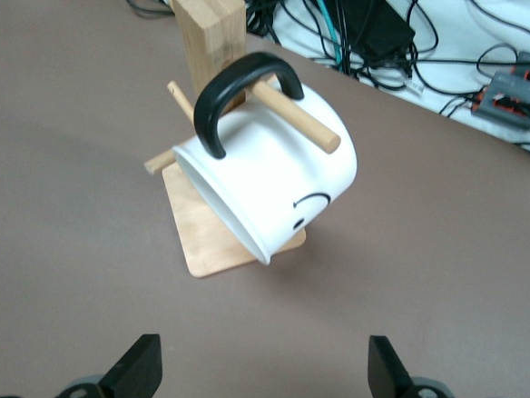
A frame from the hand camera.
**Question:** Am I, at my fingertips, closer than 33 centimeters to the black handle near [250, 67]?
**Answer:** Yes.

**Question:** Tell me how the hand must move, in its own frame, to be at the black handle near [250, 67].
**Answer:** 0.7 centimeters to the left, 13.6 centimeters up and 1.7 centimeters forward.

